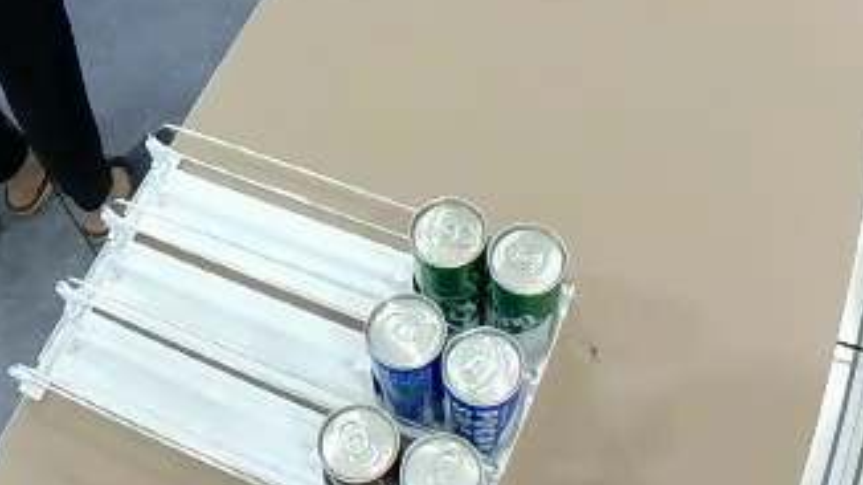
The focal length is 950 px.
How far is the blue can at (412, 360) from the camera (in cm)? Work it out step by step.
Actual span ~ 4.1 cm
Edge pixels: (371, 360), (438, 360)
Apparent span = 438 - 371 = 67 px
Depth = focal length * actual span / apparent span = 950 * 4.1 / 67 = 58.1 cm
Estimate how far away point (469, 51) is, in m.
0.858
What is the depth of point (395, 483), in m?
0.611
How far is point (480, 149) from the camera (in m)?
0.809
